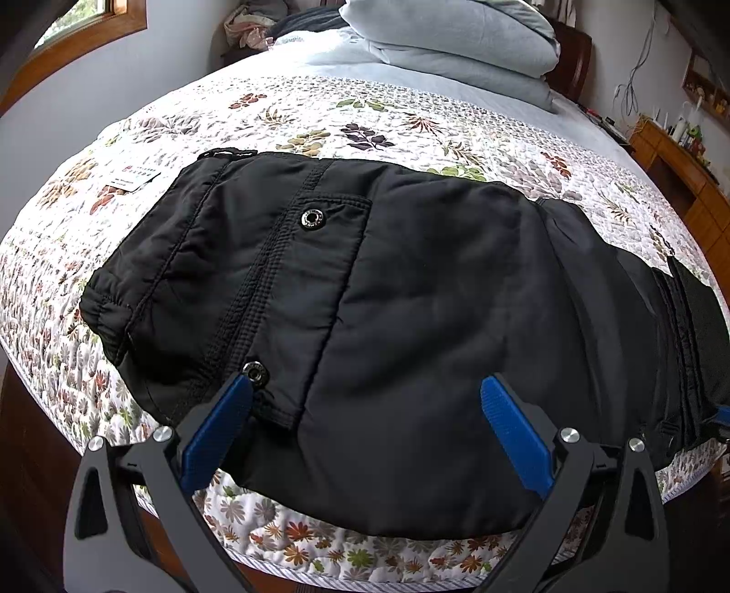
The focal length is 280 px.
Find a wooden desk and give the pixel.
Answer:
(685, 173)

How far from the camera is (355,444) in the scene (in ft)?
0.36

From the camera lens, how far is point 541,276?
16.1 centimetres

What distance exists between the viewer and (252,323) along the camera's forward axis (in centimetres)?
13.3

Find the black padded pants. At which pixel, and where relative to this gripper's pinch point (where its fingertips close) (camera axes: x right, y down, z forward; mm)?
(410, 297), offset (23, -37, 15)

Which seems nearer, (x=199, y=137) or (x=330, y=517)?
(x=330, y=517)

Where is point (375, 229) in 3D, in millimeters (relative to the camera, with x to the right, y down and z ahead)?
(4, -42, 160)

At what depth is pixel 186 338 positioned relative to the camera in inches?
4.69

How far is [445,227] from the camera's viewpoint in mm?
168

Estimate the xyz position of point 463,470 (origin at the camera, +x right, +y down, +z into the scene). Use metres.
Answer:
(0.043, 0.075, 0.104)

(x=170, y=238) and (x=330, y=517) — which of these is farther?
(x=170, y=238)

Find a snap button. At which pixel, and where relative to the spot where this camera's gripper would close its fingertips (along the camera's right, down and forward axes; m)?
(255, 371), offset (-0.052, -0.002, -0.009)

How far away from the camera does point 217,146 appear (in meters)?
0.32

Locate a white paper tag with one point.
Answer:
[132,175]

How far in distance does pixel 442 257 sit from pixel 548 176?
1.393 ft

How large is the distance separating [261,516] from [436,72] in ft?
3.74

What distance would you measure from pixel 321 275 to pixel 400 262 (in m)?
0.04

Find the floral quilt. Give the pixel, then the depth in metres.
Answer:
(319,114), 0.409 metres

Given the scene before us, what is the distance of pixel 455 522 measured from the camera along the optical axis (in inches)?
3.65

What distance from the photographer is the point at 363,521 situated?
0.09 m

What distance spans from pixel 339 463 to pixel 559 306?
0.516ft

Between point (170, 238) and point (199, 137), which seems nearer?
point (170, 238)
